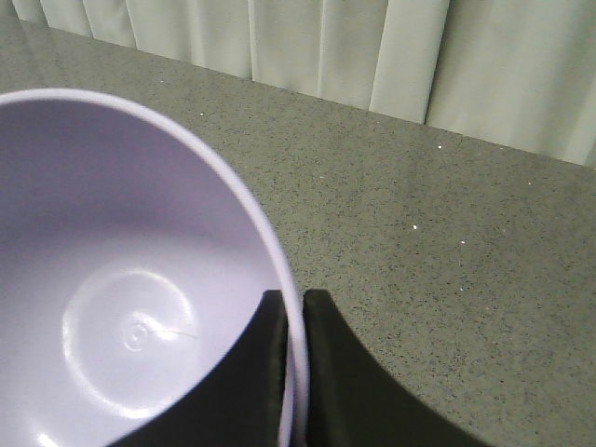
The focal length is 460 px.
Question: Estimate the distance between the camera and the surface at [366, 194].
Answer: ~620 mm.

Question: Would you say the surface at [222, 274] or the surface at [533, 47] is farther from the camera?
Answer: The surface at [533, 47].

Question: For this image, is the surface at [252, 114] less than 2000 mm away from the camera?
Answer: Yes.

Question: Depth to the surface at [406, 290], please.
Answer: ~502 mm.

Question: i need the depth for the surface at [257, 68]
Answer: ~830 mm.

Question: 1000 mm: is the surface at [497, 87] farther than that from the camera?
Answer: No.

